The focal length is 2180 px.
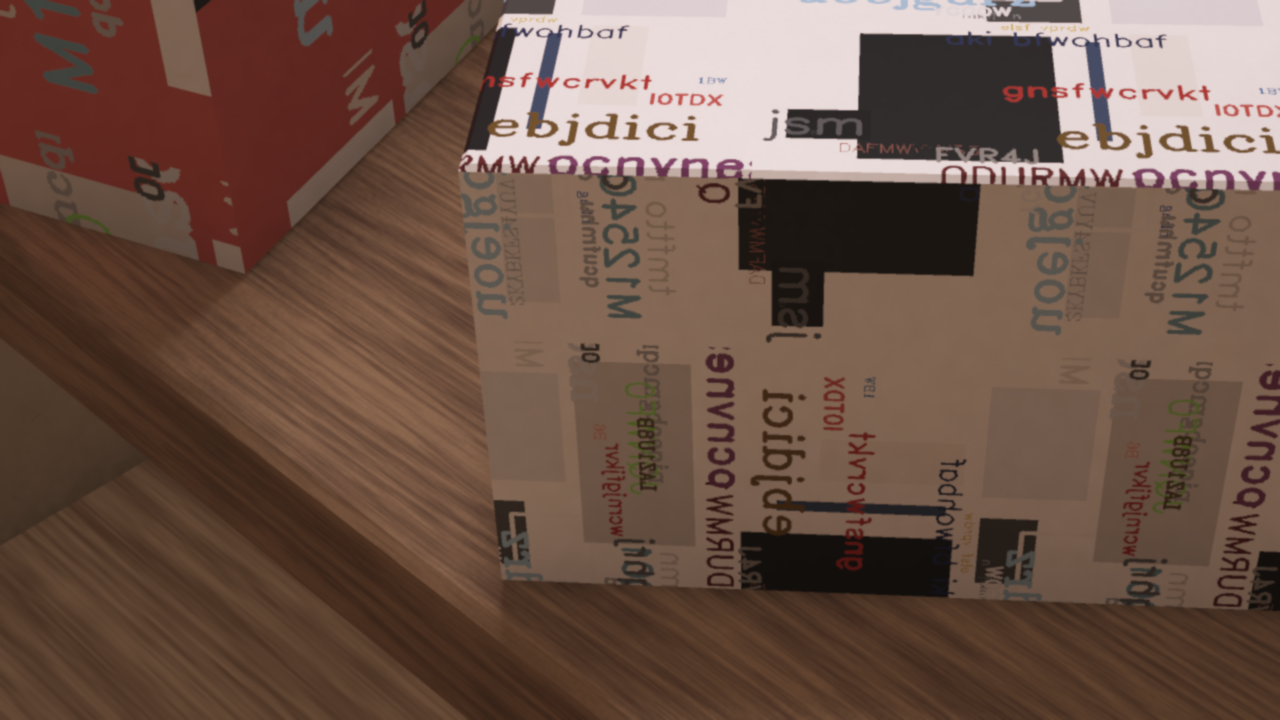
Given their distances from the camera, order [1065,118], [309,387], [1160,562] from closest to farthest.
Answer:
1. [1065,118]
2. [1160,562]
3. [309,387]

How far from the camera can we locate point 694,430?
30.7 centimetres

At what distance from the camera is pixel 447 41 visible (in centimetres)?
43.8

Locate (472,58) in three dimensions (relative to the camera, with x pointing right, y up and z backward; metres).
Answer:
(-0.034, 0.062, -0.447)

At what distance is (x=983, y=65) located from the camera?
0.296m

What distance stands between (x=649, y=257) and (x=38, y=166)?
159mm

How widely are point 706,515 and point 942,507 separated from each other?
0.034m

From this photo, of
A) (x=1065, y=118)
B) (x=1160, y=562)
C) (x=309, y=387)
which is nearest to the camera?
(x=1065, y=118)

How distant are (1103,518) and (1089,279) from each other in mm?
43

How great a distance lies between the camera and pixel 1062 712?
0.307 metres

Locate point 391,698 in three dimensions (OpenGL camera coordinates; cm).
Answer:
(-13.5, -18.4, -118.4)

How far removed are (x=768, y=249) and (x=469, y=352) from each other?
10.0 centimetres

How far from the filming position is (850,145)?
0.282 meters

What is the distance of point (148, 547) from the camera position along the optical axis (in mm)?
1282

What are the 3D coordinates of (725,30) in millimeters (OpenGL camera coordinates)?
(12, 46, -305)

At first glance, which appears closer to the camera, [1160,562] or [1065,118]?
[1065,118]

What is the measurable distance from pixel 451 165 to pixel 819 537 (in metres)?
0.133

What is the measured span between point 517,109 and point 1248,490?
0.377ft

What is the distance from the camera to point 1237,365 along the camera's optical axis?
0.291m

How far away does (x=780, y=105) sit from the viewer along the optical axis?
29.0cm

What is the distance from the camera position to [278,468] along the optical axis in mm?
355
